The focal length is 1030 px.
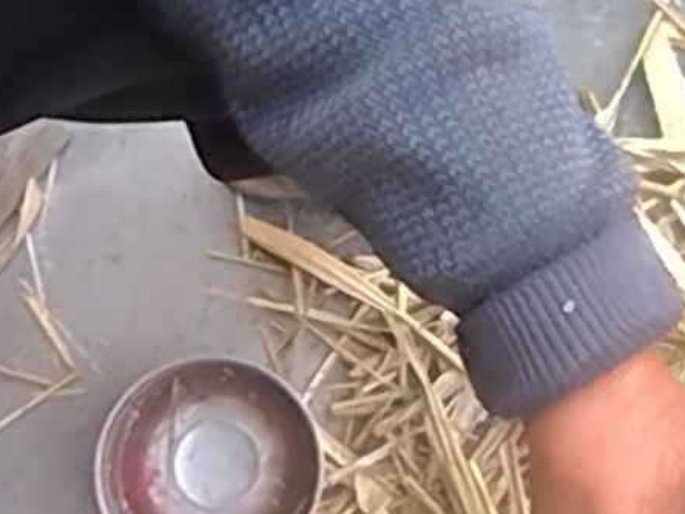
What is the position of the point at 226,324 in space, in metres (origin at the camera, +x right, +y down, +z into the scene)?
(-0.095, 0.055, 0.839)

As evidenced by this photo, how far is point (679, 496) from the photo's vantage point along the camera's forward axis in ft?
0.860

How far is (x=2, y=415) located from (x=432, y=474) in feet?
1.144

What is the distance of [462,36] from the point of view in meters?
0.285

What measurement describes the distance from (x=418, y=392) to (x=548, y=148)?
20.57 inches

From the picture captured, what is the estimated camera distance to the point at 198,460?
0.801m

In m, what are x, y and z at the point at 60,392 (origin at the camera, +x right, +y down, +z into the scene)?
(-0.225, 0.108, 0.823)

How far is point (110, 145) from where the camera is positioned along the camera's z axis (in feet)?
2.850

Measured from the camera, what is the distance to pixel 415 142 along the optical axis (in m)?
0.285

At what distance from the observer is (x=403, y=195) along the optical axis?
29.7 centimetres

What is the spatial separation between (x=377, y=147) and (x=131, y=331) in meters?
0.576

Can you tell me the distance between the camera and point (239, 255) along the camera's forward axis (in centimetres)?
84.3

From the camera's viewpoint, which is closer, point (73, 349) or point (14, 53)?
point (14, 53)

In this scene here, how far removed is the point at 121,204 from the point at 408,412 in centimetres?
29.2

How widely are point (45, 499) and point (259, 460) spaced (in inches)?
6.85

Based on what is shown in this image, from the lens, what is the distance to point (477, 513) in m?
0.726

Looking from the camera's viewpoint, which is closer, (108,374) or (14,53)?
(14,53)

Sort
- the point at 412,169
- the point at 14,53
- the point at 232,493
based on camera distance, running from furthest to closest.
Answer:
the point at 232,493 → the point at 14,53 → the point at 412,169

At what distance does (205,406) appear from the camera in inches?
31.66

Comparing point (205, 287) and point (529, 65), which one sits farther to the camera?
point (205, 287)

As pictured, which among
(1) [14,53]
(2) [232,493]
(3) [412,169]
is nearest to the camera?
(3) [412,169]

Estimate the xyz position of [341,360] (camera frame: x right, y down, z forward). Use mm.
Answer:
(-1, 83, 822)
